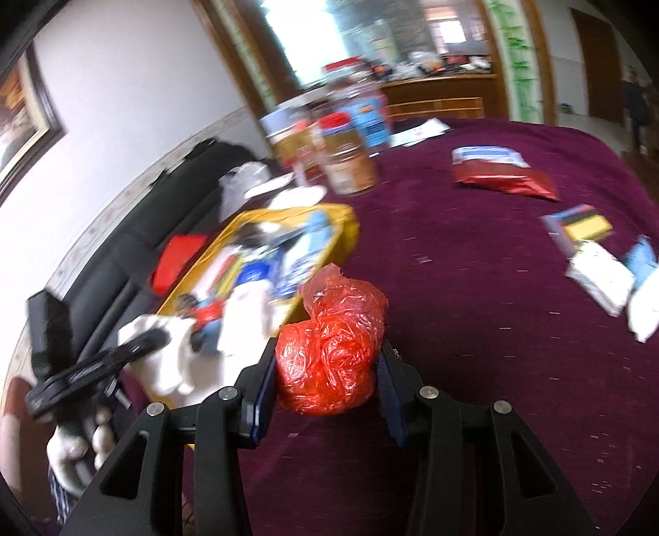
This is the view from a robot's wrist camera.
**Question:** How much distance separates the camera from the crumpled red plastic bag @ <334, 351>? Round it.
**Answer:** 10 cm

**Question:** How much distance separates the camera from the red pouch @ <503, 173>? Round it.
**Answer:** 28 cm

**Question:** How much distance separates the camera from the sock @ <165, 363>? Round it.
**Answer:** 20 cm

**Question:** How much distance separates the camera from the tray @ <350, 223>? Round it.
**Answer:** 30 cm

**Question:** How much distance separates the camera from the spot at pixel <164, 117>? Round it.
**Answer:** 106 cm

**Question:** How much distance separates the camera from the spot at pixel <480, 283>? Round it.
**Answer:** 22 cm

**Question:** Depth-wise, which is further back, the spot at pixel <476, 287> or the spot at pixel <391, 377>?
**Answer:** the spot at pixel <476, 287>

